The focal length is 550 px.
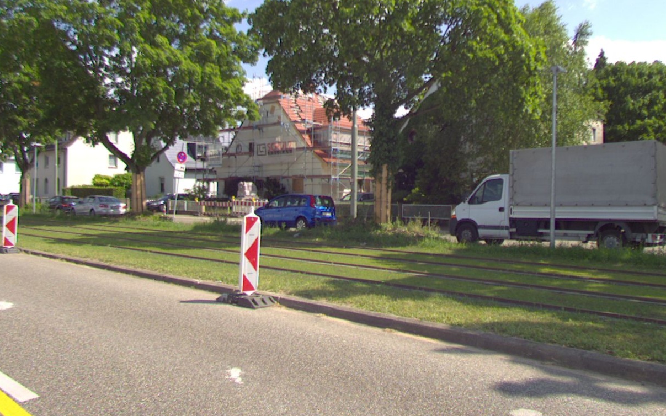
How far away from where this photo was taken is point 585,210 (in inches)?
554

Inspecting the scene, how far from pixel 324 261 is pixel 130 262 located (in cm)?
416

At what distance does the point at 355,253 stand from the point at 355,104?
7.82 meters

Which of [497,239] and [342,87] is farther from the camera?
[342,87]

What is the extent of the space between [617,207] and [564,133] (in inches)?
403

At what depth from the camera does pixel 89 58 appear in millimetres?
33660

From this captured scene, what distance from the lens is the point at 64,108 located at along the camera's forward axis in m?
29.2

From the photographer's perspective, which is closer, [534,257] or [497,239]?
[534,257]

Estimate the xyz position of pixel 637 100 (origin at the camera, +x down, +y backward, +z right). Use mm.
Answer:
(-7680, -39589, 22322)

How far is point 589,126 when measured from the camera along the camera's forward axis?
75.3 feet

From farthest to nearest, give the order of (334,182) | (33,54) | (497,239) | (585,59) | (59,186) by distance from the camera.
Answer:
1. (59,186)
2. (334,182)
3. (33,54)
4. (585,59)
5. (497,239)

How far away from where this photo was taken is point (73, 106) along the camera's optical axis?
95.5ft

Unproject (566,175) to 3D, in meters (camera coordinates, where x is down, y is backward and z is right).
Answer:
(-0.84, -14.43, 6.19)

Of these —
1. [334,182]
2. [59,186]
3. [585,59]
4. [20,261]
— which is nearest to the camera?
[20,261]

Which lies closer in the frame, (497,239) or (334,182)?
(497,239)

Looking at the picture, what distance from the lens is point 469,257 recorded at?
13346mm

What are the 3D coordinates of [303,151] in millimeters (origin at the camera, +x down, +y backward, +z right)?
(-3958, -39461, -2147)

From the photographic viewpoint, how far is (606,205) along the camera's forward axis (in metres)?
13.7

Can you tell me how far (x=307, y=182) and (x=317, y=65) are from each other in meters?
21.1

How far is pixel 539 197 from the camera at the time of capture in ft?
48.9

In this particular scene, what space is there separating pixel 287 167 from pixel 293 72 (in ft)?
76.6

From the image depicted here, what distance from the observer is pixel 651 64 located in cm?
4040

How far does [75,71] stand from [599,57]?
37.6m
